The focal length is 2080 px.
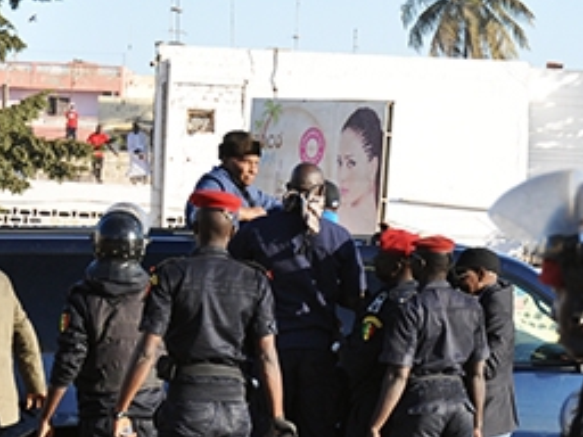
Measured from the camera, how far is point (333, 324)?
34.3 ft

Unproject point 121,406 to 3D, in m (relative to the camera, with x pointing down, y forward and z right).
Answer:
(0.81, 8.97, -0.73)

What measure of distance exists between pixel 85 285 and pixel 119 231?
30cm

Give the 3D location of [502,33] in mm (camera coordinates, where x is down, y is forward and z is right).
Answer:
(-6811, 76075, 7716)

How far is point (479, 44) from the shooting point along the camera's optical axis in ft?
248

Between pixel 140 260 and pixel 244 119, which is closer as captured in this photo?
pixel 140 260

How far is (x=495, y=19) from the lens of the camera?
2976 inches

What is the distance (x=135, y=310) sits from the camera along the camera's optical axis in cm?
960

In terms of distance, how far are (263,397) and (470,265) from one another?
4.97 ft

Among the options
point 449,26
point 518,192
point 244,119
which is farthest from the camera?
point 449,26

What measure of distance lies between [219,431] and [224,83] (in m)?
47.6

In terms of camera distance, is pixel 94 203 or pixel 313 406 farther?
pixel 94 203

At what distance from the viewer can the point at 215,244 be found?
345 inches

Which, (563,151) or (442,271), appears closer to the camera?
(442,271)

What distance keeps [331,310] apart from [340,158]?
3472 centimetres

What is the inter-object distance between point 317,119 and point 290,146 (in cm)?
240

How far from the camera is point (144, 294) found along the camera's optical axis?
9631 millimetres

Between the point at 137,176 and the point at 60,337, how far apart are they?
60.0 meters

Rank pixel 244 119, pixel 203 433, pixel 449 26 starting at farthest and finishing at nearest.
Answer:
pixel 449 26, pixel 244 119, pixel 203 433

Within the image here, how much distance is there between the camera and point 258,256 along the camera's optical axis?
10.4 meters

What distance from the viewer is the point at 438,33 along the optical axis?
7573 centimetres

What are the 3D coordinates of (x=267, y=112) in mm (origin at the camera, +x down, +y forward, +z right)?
(-2552, 50343, -572)

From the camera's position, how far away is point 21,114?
141 feet
